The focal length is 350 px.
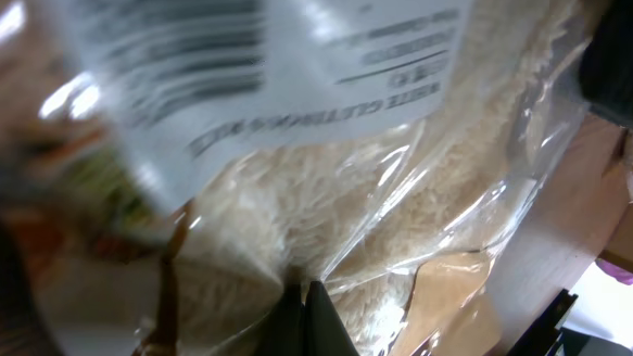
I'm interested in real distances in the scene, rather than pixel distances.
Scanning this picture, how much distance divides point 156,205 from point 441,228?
0.12 meters

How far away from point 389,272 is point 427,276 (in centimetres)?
4.1

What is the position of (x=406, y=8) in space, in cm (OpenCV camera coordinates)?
(2.2, -4.1, 8.5)

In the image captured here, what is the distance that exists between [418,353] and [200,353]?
0.515ft

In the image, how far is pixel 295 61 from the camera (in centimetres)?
7.1

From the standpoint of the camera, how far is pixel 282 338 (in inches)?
2.63

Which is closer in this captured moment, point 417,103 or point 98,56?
point 98,56

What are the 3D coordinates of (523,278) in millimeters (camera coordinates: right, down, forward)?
(185, 90, 317)

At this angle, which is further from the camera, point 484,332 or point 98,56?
point 484,332

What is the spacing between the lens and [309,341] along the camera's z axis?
0.07m

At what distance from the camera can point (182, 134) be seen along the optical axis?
62mm

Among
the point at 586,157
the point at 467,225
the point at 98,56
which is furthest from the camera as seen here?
the point at 586,157

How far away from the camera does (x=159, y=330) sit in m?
0.08

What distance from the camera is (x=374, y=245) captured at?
12.0 centimetres

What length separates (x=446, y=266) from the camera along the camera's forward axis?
17.9cm

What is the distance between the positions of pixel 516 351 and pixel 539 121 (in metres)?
0.41

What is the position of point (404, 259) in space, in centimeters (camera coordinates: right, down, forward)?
(3.4, 3.2, 13.8)

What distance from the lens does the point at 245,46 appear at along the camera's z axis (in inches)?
2.48

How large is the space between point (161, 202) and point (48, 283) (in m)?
0.02

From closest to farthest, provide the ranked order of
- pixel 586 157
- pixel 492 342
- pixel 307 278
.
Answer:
pixel 307 278 → pixel 586 157 → pixel 492 342

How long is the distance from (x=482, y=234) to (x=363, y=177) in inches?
4.75

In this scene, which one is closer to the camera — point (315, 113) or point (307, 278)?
point (315, 113)

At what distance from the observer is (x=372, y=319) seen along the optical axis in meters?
0.14
